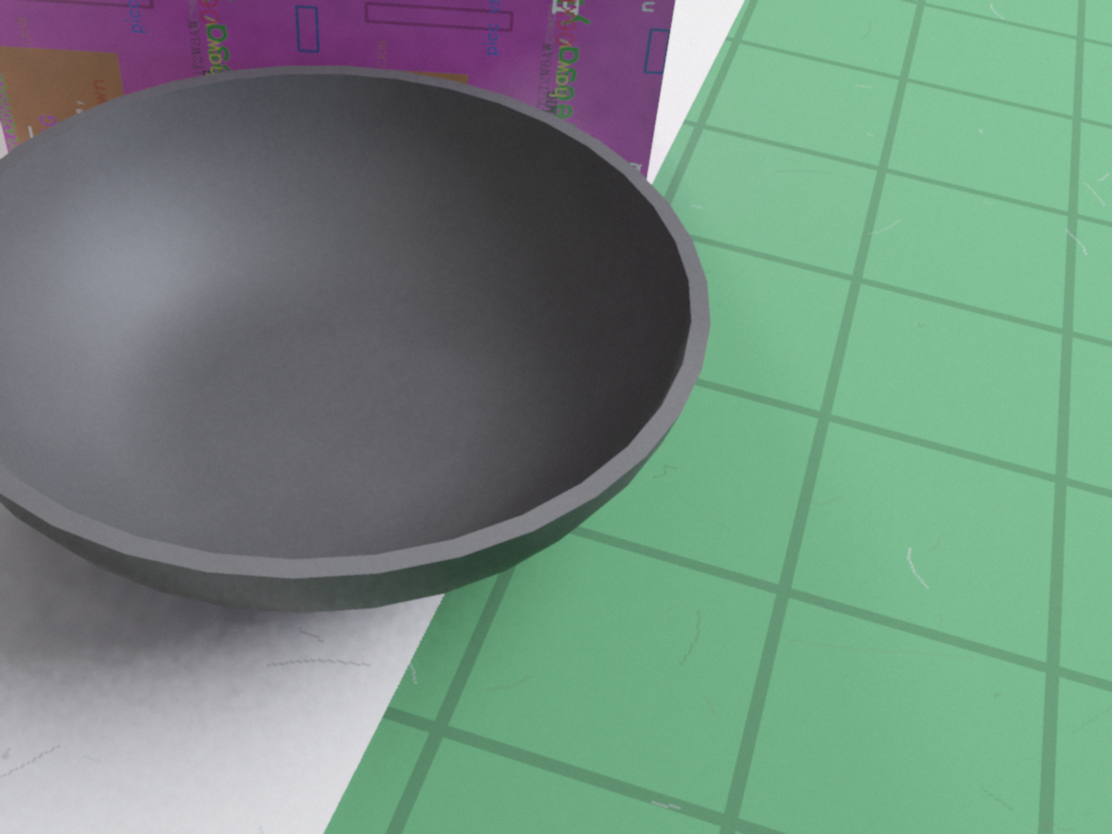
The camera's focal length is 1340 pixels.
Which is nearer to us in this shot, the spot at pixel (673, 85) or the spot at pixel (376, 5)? the spot at pixel (376, 5)
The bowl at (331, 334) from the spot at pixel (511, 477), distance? 4.8 centimetres
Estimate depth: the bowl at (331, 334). 24.4 centimetres
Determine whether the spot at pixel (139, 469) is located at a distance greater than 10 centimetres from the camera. yes
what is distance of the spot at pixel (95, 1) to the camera 24.6 centimetres
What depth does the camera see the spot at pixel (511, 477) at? 22.1 centimetres
